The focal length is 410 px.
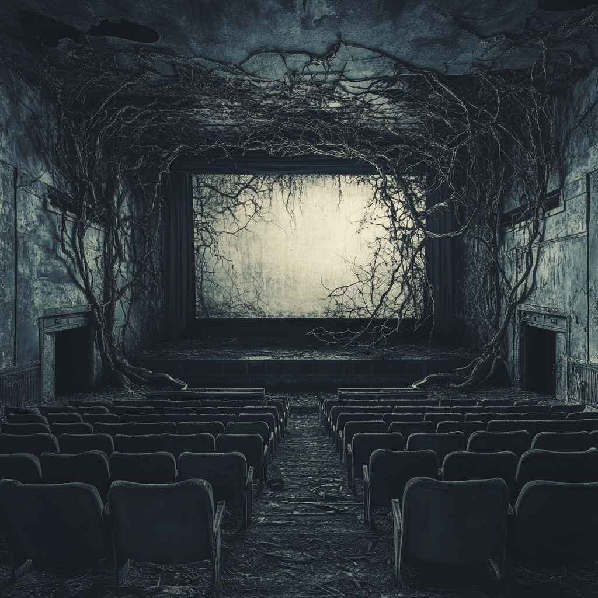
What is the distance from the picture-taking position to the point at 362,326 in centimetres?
1089

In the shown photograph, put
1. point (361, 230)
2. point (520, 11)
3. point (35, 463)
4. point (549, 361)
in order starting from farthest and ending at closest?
point (361, 230)
point (549, 361)
point (520, 11)
point (35, 463)

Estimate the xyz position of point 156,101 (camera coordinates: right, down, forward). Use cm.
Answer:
(-255, -354, 730)

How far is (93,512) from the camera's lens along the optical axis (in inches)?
78.9

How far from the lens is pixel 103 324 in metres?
7.75

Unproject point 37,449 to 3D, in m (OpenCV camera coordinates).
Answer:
(-1.88, 1.09, 2.94)

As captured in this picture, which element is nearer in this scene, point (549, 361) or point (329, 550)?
point (329, 550)

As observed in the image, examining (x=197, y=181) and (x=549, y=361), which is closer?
(x=549, y=361)

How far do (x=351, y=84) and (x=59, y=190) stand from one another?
520 centimetres

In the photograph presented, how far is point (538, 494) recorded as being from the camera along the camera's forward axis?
1.98 metres

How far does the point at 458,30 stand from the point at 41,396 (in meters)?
7.89

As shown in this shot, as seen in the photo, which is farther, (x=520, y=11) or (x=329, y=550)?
(x=520, y=11)

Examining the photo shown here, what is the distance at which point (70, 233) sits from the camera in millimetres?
7188

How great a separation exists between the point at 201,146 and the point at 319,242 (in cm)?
367

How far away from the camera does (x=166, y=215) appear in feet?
35.0

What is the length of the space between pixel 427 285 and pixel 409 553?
841 cm

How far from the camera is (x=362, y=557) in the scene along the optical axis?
2.24m

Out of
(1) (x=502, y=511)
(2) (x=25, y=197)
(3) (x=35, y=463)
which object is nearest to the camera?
(1) (x=502, y=511)

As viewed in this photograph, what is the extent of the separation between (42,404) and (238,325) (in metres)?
5.34

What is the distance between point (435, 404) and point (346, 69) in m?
5.07

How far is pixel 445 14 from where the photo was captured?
491 centimetres

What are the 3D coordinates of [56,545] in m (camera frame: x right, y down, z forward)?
(-1.22, 1.24, 2.04)

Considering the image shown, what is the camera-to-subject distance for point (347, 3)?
471cm
